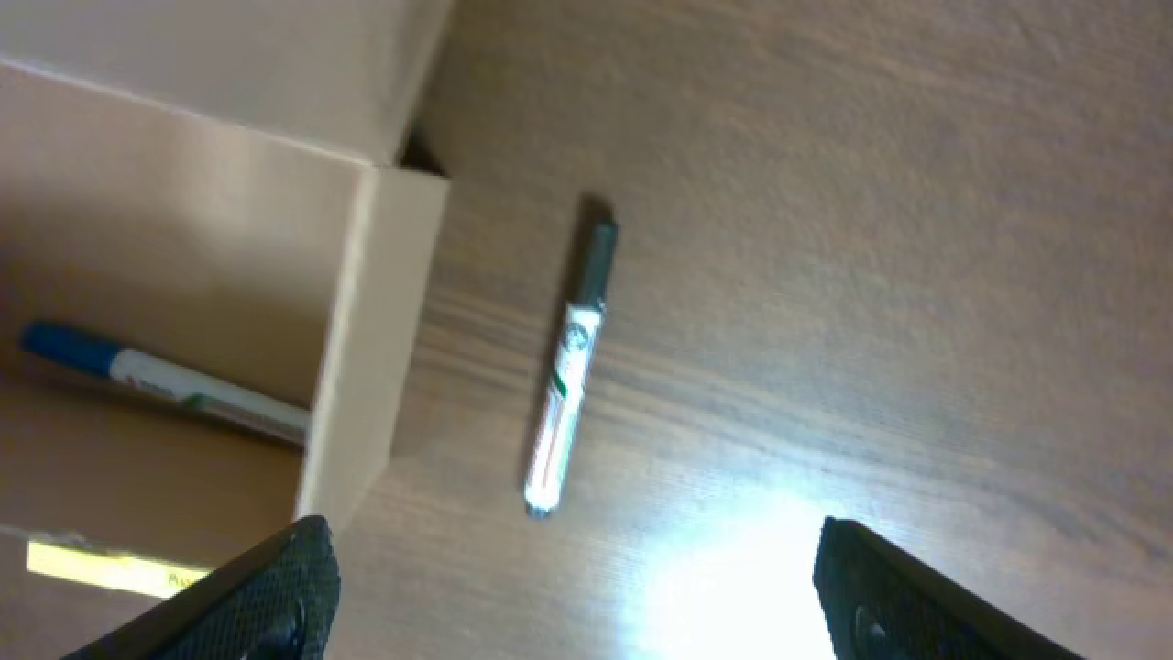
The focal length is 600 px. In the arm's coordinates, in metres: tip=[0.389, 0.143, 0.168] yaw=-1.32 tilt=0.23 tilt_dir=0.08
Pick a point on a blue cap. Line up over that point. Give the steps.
Blue cap: at (83, 351)
Spot straight below the gripper: (568, 332)
Gap right in the image: about -0.207 m
Gap up in the image: about -0.010 m
Image right, in the arm's axes = (cos(yaw), sin(yaw)) = (cos(-1.32), sin(-1.32)) = (0.248, -0.969)
Image up, in the arm's axes = (-sin(yaw), cos(yaw)) = (0.969, 0.248)
Move = gap right * image right + gap up * image up = -0.207 * (0.248, -0.969) + (-0.010) * (0.969, 0.248) = (-0.061, 0.198) m
Target = tip + move = (0.389, 0.143) + (-0.061, 0.198) = (0.328, 0.341) m
Length of the move = sqrt((-0.061)^2 + 0.198^2) = 0.207 m
Lined up already (within 0.02 m)? 0.207 >= 0.02, so no
